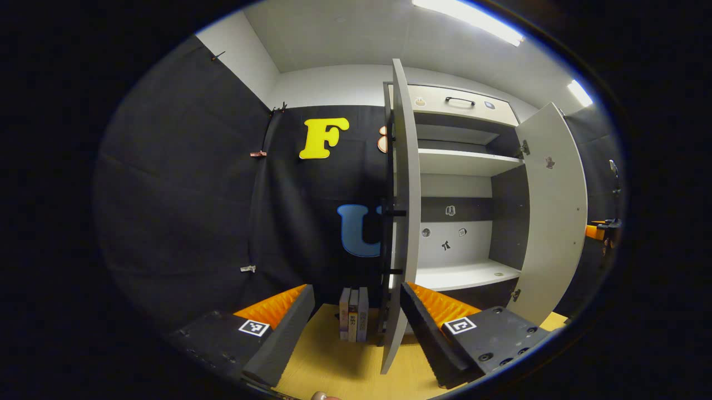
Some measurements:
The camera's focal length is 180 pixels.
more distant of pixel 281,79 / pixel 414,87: pixel 281,79
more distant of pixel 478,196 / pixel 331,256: pixel 331,256
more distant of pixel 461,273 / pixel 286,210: pixel 286,210
